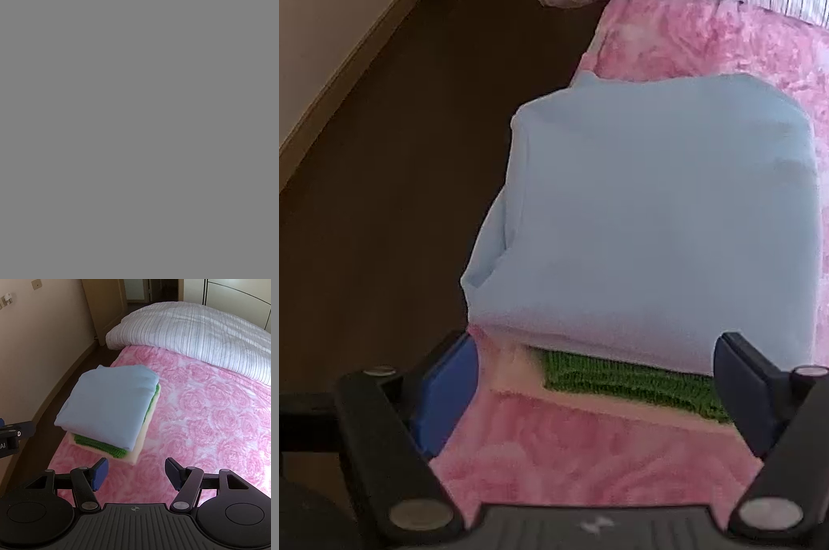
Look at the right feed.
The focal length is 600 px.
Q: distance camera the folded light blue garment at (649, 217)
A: 40.6 cm
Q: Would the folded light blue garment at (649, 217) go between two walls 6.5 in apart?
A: No
